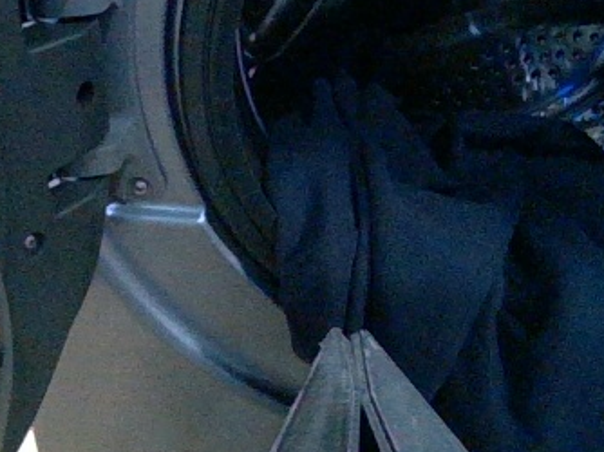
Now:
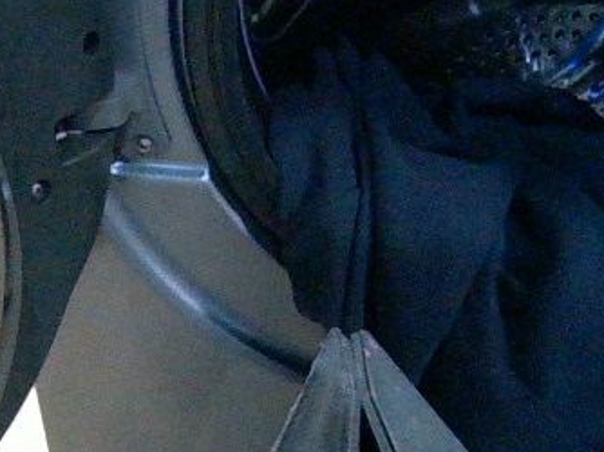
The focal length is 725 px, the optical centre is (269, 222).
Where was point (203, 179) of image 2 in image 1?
[199, 221]
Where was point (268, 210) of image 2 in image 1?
[265, 250]
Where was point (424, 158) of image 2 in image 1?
[423, 197]
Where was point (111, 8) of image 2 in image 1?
[105, 53]
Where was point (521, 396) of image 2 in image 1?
[521, 442]
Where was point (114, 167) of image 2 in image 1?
[110, 208]
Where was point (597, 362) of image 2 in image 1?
[598, 408]
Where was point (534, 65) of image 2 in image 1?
[534, 85]
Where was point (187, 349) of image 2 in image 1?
[183, 386]
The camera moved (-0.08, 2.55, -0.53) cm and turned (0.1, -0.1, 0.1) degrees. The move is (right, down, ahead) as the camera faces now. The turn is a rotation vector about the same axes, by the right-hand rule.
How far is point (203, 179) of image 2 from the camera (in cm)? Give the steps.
Match in image 1: (199, 221)
Lens distortion: small
Corrected for the turn = (199, 221) rotated by (-0.1, 0.1, -0.1) degrees = (200, 222)
Disparity in y = 222 - 179 = 43 px
Pixels from centre = 222 - 222 = 0 px
Depth = (focal length × move down - pixels from centre × move ahead) / disparity = (725 × 2.55 - 0 × (-0.53)) / 43 = (1848.75 - 0) / 43 = 1848.75 / 43 = 43.0 cm
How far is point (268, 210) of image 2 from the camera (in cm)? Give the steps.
Match in image 1: (265, 250)
Lens distortion: small
Corrected for the turn = (265, 250) rotated by (-0.1, 0.1, -0.1) degrees = (266, 251)
Disparity in y = 251 - 210 = 41 px
Pixels from centre = 251 - 222 = 29 px
Depth = (focal length × move down - pixels from centre × move ahead) / disparity = (725 × 2.55 - 29 × (-0.53)) / 41 = (1848.75 - (-15.37)) / 41 = 1864.12 / 41 = 45.5 cm
